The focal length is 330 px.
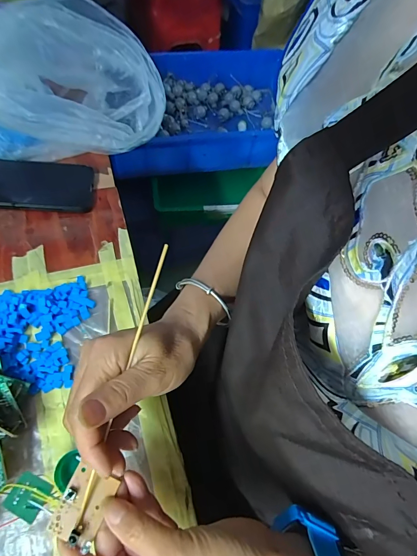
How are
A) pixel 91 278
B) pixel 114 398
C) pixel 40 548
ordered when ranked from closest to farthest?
pixel 114 398 → pixel 40 548 → pixel 91 278

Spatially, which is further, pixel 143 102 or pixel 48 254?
pixel 143 102

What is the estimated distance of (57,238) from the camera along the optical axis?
1.273 ft

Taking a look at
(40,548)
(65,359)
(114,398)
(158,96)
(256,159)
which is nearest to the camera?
(114,398)

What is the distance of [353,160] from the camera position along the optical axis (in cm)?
17.8

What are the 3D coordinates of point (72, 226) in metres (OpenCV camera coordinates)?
(-0.170, -0.063, 0.400)

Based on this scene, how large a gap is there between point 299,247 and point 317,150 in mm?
56

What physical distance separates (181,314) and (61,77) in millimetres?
403

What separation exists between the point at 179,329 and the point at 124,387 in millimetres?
65

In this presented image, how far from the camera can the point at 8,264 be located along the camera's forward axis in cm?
36.1

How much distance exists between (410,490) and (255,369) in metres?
0.107

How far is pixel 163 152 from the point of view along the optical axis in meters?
0.879

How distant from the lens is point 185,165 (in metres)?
0.929

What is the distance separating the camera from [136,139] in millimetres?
470

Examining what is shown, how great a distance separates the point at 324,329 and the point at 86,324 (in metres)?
0.237

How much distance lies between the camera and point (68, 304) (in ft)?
1.098

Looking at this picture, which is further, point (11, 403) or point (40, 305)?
point (40, 305)

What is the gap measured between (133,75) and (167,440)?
479 millimetres

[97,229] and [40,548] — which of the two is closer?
[40,548]

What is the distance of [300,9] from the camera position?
171.7cm

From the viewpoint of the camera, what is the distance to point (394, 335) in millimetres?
189

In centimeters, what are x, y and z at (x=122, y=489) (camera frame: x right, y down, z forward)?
(-5.8, 14.1, 20.6)

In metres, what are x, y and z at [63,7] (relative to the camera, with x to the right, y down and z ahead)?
(-0.180, -0.331, 0.411)
